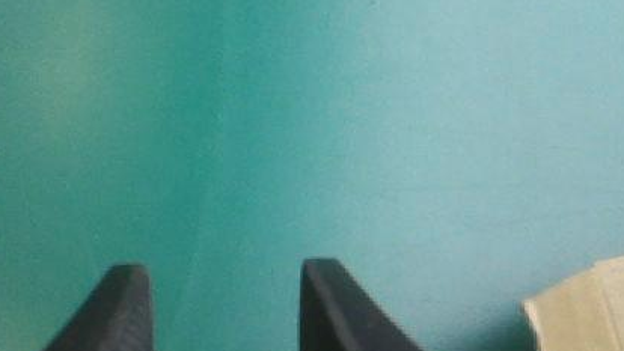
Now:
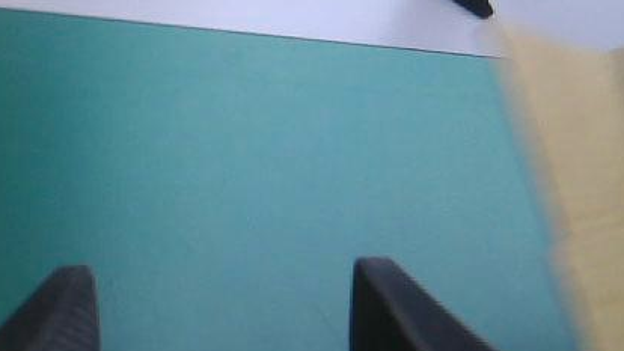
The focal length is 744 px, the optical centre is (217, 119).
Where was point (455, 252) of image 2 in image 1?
out of view
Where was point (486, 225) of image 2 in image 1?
out of view
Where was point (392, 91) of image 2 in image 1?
out of view
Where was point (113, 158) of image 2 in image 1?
out of view
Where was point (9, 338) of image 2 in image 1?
on the gripper
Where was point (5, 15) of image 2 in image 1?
out of view
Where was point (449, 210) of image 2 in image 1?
out of view
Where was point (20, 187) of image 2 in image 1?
out of view
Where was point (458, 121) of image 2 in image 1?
out of view
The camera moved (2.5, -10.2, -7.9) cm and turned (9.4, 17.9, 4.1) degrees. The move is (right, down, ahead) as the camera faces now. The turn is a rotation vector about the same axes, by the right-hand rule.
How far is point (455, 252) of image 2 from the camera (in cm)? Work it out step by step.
In image 1: out of view, so can't triangulate
Depth ≈ 53.8 cm
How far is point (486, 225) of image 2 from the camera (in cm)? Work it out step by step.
In image 1: out of view, so can't triangulate
Depth ≈ 55.7 cm
